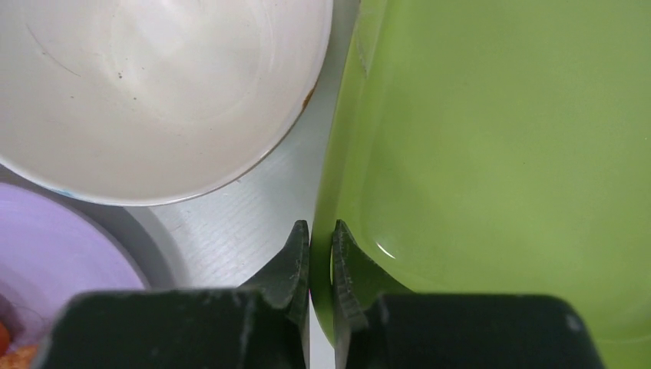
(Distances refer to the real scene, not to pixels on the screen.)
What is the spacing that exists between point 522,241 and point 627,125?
8.6cm

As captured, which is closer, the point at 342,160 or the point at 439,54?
the point at 342,160

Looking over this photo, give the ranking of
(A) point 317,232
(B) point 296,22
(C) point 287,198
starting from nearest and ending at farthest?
(A) point 317,232
(B) point 296,22
(C) point 287,198

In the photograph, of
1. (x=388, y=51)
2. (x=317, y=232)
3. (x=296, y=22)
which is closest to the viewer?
(x=317, y=232)

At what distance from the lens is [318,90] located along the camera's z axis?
0.197 metres

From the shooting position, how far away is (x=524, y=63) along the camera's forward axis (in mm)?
178

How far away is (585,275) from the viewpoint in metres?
0.199

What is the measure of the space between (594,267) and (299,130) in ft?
0.647

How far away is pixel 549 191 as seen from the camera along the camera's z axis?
0.190 m

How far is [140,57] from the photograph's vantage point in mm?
181

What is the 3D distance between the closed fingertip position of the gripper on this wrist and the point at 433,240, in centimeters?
7.6

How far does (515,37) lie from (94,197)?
0.214m

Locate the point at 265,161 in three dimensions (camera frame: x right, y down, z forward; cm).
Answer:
(-3.7, -1.6, 20.1)

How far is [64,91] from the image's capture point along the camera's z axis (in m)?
0.159

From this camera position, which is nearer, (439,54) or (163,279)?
(439,54)

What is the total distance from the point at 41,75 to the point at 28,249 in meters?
0.106

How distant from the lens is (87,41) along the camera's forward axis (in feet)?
0.566

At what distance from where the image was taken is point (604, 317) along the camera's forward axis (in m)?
0.202

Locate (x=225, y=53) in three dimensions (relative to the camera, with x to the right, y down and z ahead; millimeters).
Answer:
(-56, -74, 182)

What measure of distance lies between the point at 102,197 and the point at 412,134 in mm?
147

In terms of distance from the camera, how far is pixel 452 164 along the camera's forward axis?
0.605 feet

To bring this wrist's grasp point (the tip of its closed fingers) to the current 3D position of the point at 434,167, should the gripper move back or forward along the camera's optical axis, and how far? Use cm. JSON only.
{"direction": "forward", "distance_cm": 3.5}

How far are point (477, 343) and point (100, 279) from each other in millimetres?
228

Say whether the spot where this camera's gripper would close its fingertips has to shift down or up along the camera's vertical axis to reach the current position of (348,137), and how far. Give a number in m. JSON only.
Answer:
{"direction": "up", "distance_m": 0.037}

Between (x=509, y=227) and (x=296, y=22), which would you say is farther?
(x=509, y=227)

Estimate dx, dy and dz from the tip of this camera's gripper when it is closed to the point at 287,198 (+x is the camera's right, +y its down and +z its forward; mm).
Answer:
(-23, -11, 56)

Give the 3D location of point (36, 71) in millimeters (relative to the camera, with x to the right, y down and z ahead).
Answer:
(-132, -53, 150)
